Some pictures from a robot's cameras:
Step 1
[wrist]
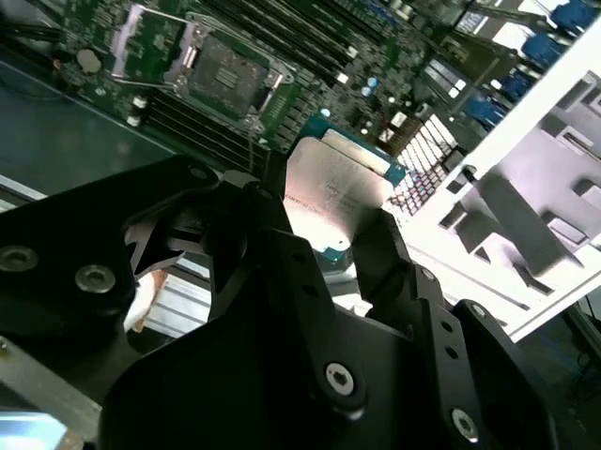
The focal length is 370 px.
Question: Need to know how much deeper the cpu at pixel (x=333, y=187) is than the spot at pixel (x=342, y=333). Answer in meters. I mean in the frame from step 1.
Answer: Roughly 0.072 meters.

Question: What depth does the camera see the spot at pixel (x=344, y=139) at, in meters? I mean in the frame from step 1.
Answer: Roughly 0.140 meters.

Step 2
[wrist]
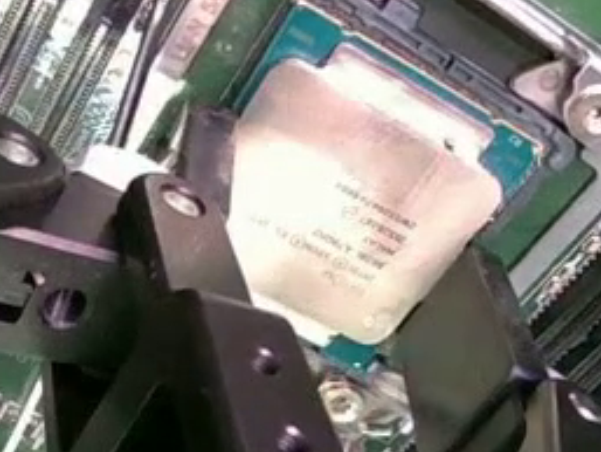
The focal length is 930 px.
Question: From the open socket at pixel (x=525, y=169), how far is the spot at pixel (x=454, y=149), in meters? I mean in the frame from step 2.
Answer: Roughly 0.014 meters.

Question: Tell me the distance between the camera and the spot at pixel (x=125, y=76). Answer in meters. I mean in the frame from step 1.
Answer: Roughly 0.339 meters.

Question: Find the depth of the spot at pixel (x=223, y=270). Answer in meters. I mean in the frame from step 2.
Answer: Roughly 0.101 meters.

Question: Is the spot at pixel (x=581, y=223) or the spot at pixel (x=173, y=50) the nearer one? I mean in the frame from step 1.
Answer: The spot at pixel (x=173, y=50).

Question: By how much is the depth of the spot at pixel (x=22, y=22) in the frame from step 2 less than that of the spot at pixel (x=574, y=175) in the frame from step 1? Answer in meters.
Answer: 0.247 meters.

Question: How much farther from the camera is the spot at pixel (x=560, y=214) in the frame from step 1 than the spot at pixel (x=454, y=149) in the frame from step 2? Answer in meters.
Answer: 0.270 meters.

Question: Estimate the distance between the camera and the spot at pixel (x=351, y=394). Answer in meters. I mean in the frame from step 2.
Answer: Roughly 0.173 meters.

